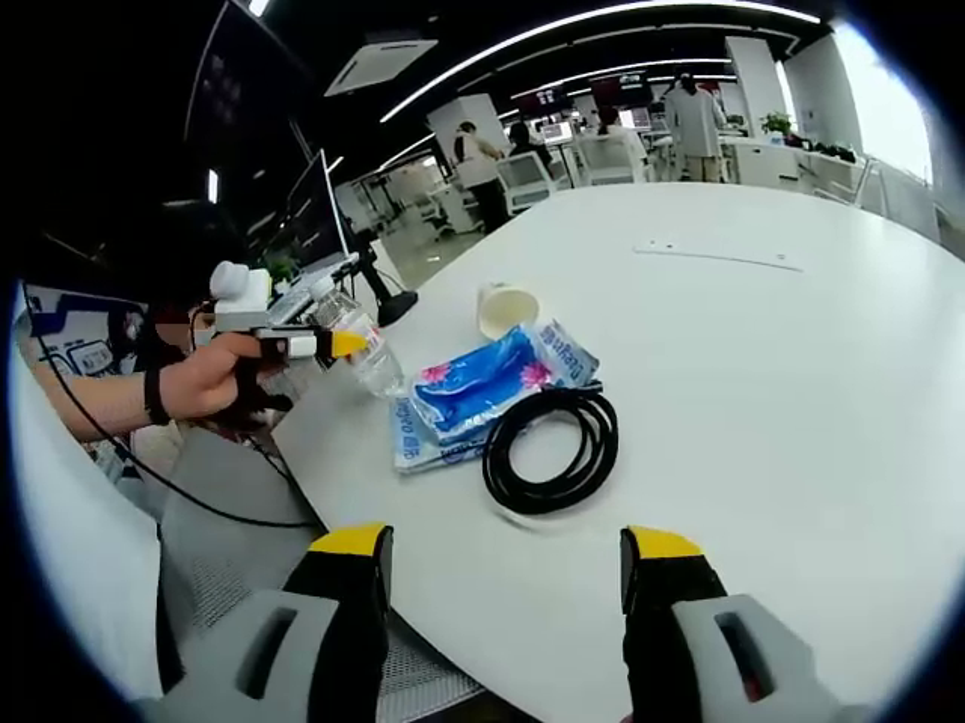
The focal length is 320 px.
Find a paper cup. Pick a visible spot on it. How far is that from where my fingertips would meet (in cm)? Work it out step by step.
Where the fingertips would meet: at (524, 507), depth ≈ 12.8 cm
Paper cup: at (504, 305), depth ≈ 38.1 cm
Forward = object depth - fingertip depth = 38.1 - 12.8 = 25.3 cm
Right of the fingertips ≈ -0.3 cm
Down from the fingertips ≈ -14.4 cm
Straight-line distance = √(forward² + right² + down²) = √(25.3² + (-0.3)² + (-14.4)²) = 29.1 cm
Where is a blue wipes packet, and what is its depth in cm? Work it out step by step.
Position in the image: (460, 395)
Edges: (420, 417), (577, 344)
Size in the image = √((577 - 420)² + (417 - 344)²) = 173 px
Actual size ≈ 16.8 cm
Depth = focal length · actual size / size in the image = 320 · 16.8 / 173 = 31.1 cm
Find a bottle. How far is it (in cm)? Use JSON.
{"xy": [336, 312], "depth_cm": 33.1}
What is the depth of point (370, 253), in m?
0.669
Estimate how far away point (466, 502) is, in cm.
24.8
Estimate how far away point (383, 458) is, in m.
0.322
